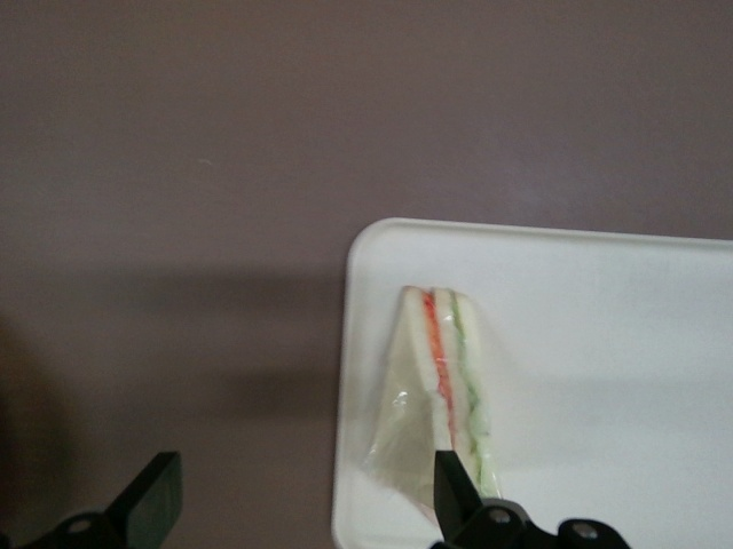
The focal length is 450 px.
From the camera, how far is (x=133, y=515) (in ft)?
0.36

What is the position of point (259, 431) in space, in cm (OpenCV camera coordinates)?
(-8.5, 11.7, 34.1)

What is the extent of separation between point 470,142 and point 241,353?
0.23m

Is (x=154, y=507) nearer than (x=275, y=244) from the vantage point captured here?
Yes

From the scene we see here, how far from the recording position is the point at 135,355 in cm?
33.9

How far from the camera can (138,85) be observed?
0.32 m

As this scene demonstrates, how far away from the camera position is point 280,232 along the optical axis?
0.33 metres

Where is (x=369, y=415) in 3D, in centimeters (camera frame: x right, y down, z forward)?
(0.0, 10.2, 33.5)

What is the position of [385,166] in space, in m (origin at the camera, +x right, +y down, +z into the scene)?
(0.012, -0.083, 0.324)

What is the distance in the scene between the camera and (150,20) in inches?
12.61

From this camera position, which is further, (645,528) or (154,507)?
(645,528)

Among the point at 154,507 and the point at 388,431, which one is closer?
the point at 154,507

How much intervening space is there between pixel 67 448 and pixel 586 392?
40.3 centimetres

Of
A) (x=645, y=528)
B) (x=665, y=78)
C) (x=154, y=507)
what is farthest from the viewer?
(x=645, y=528)

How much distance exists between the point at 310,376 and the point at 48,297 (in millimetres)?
209

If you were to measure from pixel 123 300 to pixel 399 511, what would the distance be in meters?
0.27

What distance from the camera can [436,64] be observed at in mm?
319

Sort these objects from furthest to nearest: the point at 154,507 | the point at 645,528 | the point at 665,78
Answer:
the point at 645,528, the point at 665,78, the point at 154,507

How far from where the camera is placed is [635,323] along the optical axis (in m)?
0.33

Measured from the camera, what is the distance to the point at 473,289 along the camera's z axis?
0.33 m

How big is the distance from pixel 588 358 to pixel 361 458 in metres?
0.19

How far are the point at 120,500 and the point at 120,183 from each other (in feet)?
0.93

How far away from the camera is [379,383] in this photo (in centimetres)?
33.3
